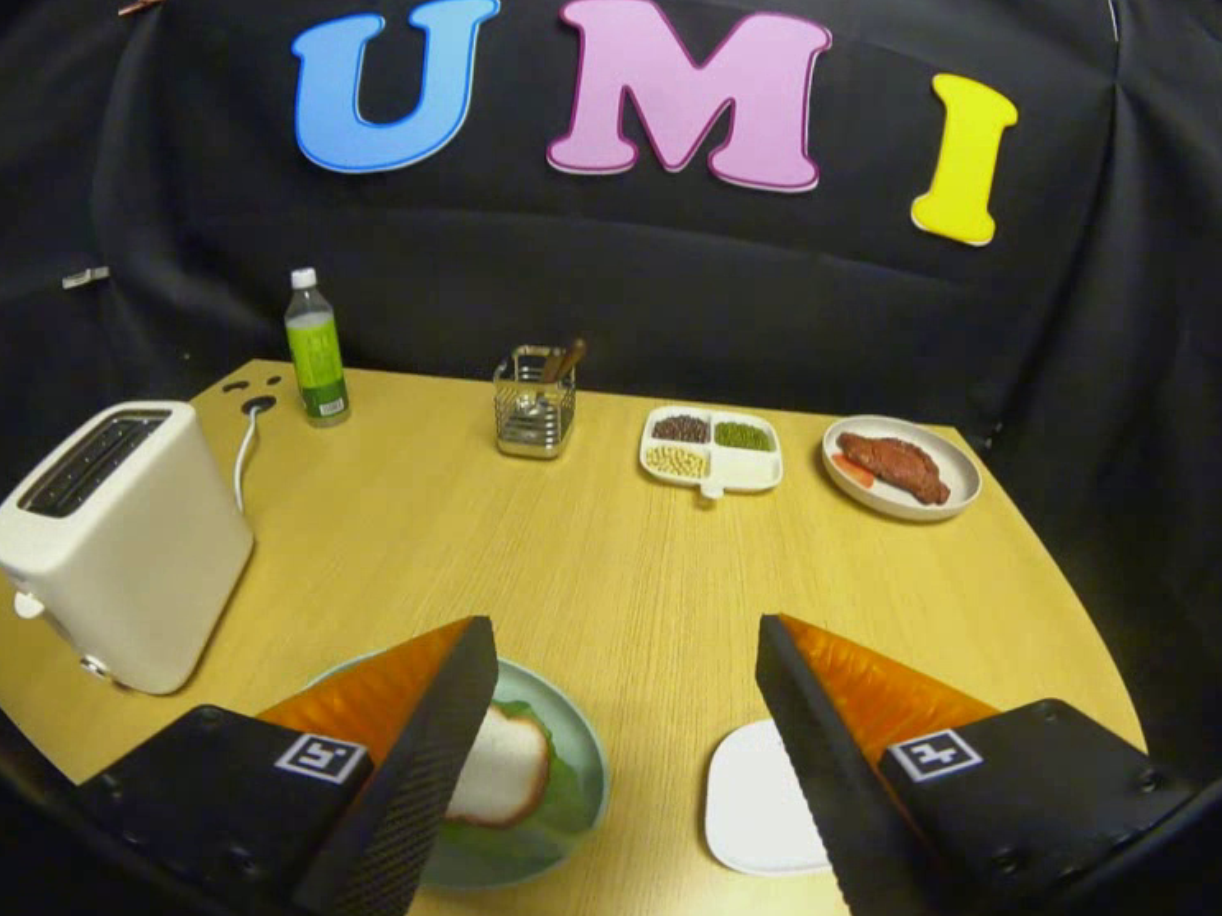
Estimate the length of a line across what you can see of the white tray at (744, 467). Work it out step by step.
Real span ≈ 15.6 cm
Opposite edges: (639, 443), (781, 464)
Span in the image = √((781 - 639)² + (464 - 443)²) = 144 px
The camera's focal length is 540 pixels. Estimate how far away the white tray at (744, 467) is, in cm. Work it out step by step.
Depth = focal length · real span / span in the image = 540 · 15.6 / 144 = 58.5 cm
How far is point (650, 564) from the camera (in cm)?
44.3
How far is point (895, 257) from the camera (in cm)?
64.9
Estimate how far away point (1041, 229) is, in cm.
60.8
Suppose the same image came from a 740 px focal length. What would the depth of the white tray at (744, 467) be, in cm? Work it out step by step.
Depth = focal length · real span / span in the image = 740 · 15.6 / 144 = 80.2 cm
